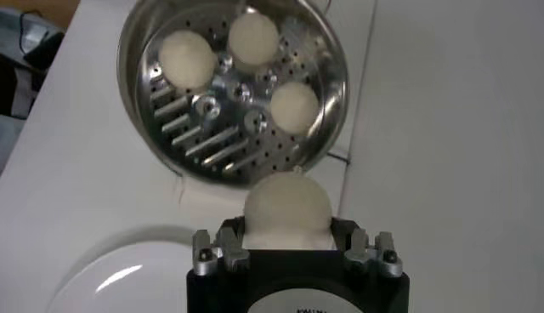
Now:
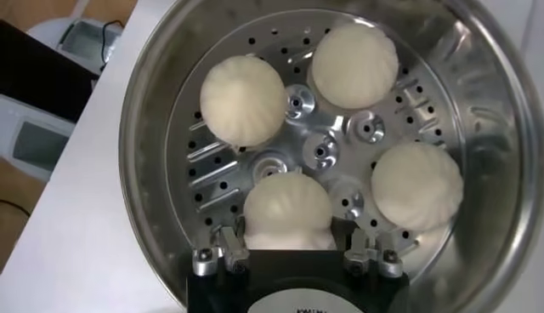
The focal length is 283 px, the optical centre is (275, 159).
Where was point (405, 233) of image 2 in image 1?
[292, 137]
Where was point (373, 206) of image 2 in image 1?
[272, 122]
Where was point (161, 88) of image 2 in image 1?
[134, 49]
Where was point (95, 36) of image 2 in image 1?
[9, 26]
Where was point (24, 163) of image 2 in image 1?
out of view
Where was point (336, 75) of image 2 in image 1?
[243, 43]
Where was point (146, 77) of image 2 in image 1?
[128, 39]
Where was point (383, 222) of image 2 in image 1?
[279, 132]
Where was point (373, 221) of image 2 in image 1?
[273, 131]
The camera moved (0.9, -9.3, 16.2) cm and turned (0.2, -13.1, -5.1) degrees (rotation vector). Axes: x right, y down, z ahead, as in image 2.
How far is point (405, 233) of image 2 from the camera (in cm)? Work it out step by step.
In image 1: (292, 137)
Lens distortion: small
Without the rotation = (292, 137) rotated by (-0.2, 13.1, 5.1) degrees = (361, 142)
Disparity in y = 142 - 233 = -91 px
Pixels from centre = 142 - 159 = -17 px
Depth = (focal length * move down - pixels from centre * move ahead) / disparity = (283 * (-9.3) - (-17) * 16.2) / (-91) = (-2631.9 - (-275.4)) / (-91) = -2356.5 / (-91) = 25.9 cm
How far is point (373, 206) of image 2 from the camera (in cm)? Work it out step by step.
In image 1: (272, 122)
Lens distortion: small
Without the rotation = (272, 122) rotated by (-0.2, 13.1, 5.1) degrees = (341, 125)
Disparity in y = 125 - 206 = -81 px
Pixels from centre = 125 - 159 = -34 px
Depth = (focal length * move down - pixels from centre * move ahead) / disparity = (283 * (-9.3) - (-34) * 16.2) / (-81) = (-2631.9 - (-550.8)) / (-81) = -2081.1 / (-81) = 25.7 cm
